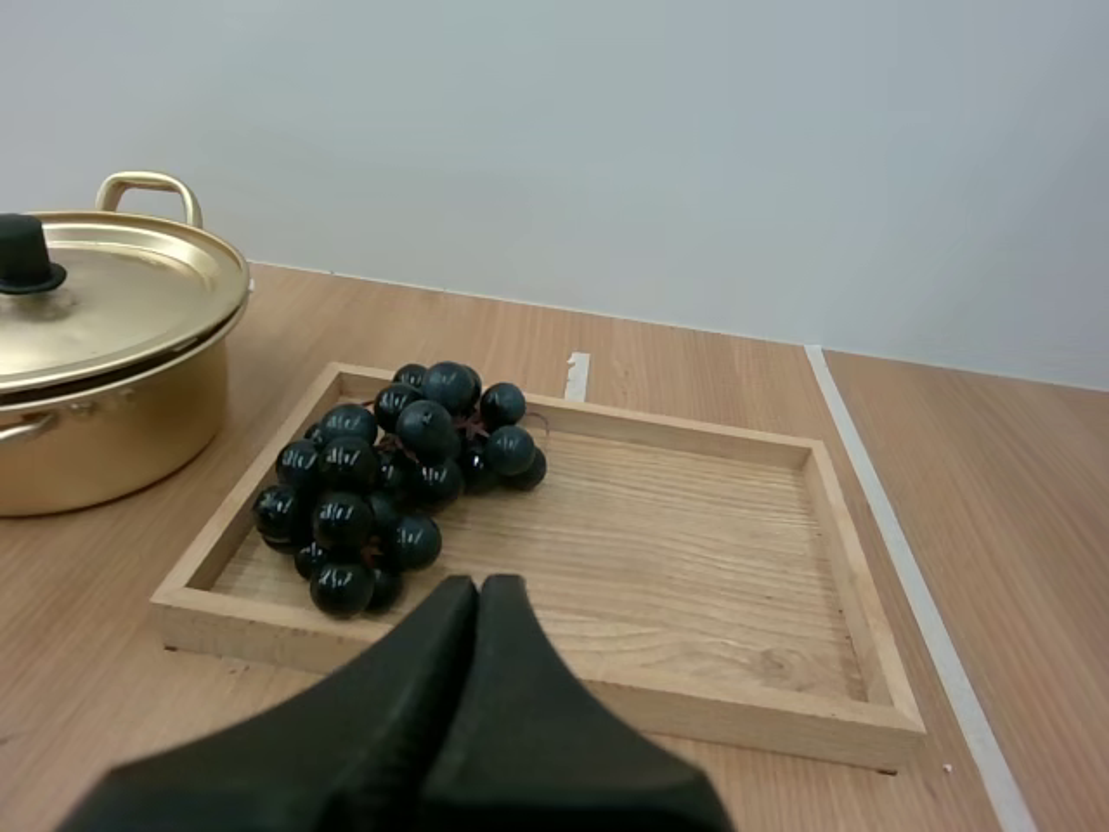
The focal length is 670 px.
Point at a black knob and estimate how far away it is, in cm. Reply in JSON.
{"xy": [28, 273], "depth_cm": 27.0}
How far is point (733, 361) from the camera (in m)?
0.453
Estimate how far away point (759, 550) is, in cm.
29.9
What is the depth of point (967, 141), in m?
0.396
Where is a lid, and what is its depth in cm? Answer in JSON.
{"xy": [125, 286], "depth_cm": 29.3}
